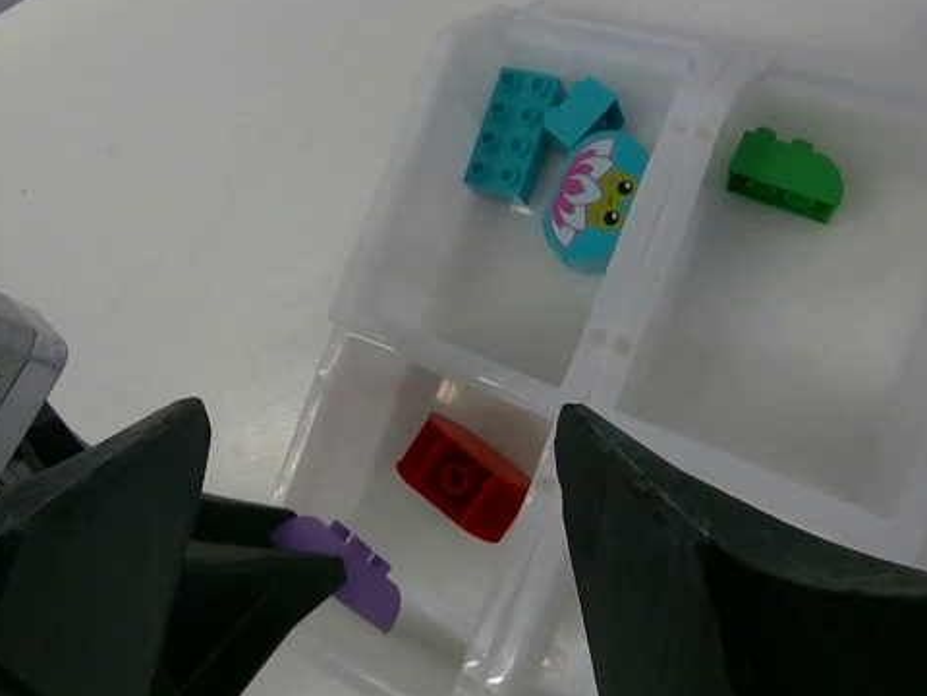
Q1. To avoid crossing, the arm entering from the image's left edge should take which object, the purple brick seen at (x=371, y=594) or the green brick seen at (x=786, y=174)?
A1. The purple brick.

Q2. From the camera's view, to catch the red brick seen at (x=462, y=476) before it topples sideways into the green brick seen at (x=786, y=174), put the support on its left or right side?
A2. Right.

